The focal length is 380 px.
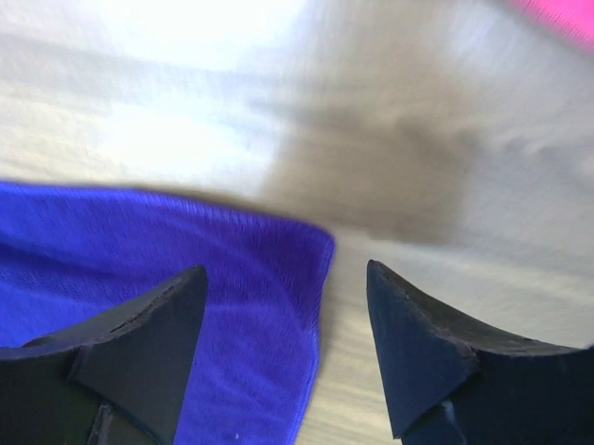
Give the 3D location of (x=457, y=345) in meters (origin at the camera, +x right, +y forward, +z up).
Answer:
(0.029, 0.068, -0.022)

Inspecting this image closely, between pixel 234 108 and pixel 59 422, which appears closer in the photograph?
pixel 59 422

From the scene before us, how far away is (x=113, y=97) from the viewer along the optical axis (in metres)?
0.164

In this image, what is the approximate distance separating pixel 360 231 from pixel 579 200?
82 millimetres

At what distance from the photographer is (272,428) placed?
0.849ft

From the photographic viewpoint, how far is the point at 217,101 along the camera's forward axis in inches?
6.00

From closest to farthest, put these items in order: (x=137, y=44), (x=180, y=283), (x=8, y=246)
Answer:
(x=180, y=283), (x=137, y=44), (x=8, y=246)

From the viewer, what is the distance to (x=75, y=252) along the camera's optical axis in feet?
0.722

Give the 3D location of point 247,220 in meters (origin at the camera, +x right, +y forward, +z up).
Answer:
(-0.023, 0.178, 0.001)

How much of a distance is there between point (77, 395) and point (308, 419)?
21.3 centimetres

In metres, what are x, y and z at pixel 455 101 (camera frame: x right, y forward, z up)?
(0.055, 0.129, 0.042)

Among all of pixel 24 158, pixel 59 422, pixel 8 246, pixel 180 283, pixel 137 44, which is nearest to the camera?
pixel 59 422

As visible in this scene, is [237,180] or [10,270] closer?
[237,180]

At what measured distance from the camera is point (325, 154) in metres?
0.151

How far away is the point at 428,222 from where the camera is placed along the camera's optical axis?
154 millimetres

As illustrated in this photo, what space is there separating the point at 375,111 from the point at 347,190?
0.112ft

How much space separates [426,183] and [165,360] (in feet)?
0.364

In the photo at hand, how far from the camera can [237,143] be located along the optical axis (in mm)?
159

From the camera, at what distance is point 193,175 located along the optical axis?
17.3cm

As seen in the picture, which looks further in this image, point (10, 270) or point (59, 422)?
point (10, 270)

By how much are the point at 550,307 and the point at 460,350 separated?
126 millimetres

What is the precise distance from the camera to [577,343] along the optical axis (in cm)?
16.4
